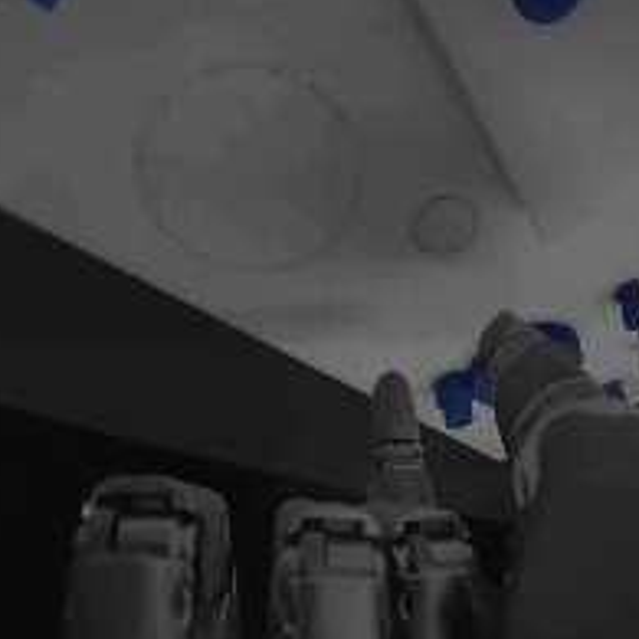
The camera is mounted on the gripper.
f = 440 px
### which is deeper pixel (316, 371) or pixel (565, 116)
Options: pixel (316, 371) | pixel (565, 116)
pixel (316, 371)

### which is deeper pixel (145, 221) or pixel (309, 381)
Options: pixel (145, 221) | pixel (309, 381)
pixel (309, 381)

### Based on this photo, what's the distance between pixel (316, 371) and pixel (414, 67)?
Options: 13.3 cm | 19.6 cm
13.3 cm

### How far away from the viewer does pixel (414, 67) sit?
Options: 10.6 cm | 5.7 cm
10.6 cm

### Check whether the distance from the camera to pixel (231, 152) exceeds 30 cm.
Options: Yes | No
No

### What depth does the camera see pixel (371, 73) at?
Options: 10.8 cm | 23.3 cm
10.8 cm

